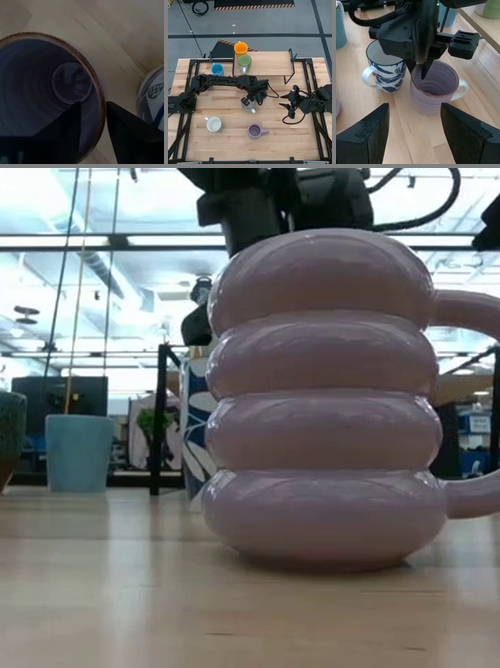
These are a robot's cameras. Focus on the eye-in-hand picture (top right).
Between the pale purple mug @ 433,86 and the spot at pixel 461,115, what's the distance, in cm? 24.7 centimeters
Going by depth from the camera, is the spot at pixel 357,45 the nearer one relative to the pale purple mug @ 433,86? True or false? False
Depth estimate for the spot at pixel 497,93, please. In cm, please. 39.4 centimeters
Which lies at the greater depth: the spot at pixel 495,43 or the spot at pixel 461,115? The spot at pixel 495,43
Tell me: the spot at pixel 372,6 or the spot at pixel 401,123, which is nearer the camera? The spot at pixel 401,123
